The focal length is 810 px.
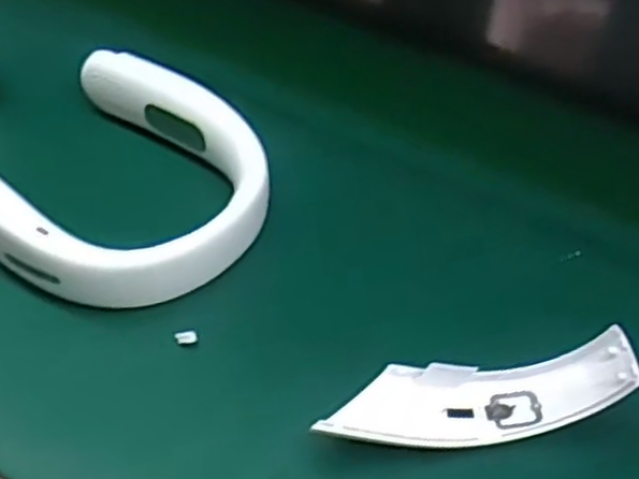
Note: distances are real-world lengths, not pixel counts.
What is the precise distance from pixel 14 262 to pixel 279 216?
0.203m

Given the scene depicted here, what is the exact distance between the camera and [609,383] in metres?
0.444

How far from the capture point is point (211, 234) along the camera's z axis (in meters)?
0.527

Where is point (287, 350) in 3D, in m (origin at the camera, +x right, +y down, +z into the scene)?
(-0.023, 0.078, 0.568)

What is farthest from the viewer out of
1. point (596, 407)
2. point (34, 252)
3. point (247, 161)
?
point (247, 161)

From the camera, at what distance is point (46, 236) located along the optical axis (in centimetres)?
49.0

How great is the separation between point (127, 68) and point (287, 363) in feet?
0.823

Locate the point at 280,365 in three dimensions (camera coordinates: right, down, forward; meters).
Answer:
(-0.027, 0.087, 0.560)

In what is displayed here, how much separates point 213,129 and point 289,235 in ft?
0.346

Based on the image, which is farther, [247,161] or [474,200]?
[474,200]

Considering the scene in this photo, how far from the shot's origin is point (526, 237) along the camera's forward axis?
62.0cm

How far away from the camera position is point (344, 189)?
25.65 inches

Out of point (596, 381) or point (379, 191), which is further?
point (379, 191)

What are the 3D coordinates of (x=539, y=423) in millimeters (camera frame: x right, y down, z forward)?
(126, 106, 456)

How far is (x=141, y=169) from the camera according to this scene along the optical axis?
0.676 meters

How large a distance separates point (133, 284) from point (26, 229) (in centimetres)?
7.1

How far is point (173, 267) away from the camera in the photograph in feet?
1.708

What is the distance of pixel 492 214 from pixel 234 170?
208 millimetres

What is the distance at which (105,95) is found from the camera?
622 millimetres

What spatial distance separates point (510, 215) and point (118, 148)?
12.73 inches

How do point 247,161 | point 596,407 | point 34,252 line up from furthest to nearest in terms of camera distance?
point 247,161 > point 34,252 > point 596,407

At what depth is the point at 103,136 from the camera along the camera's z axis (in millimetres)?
671

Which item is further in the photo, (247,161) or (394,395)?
(247,161)
